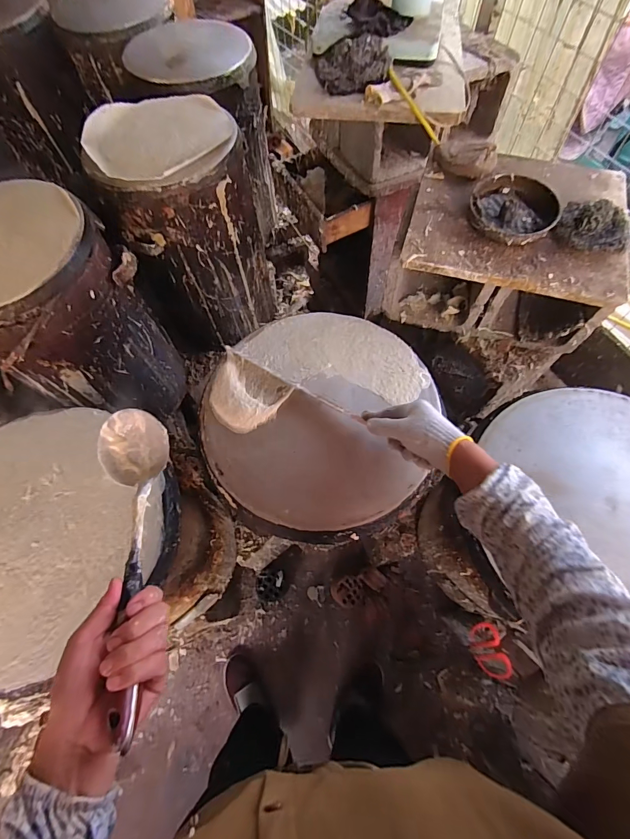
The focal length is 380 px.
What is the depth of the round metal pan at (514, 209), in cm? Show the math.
Edges: (467, 211), (561, 210)
Real size ≈ 15.4 cm
Size in pixels = √((561 − 467)² + (211 − 210)²) = 94 px
Distance from the camera = focal length × real size ÷ size in pixels = 380 × 15.4 ÷ 94 = 62.3 cm
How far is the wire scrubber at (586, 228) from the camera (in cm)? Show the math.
Edges: (551, 231), (629, 231)
Real size ≈ 12.4 cm
Size in pixels = 629 − 551 = 78 px
Distance from the camera = focal length × real size ÷ size in pixels = 380 × 12.4 ÷ 78 = 60.4 cm
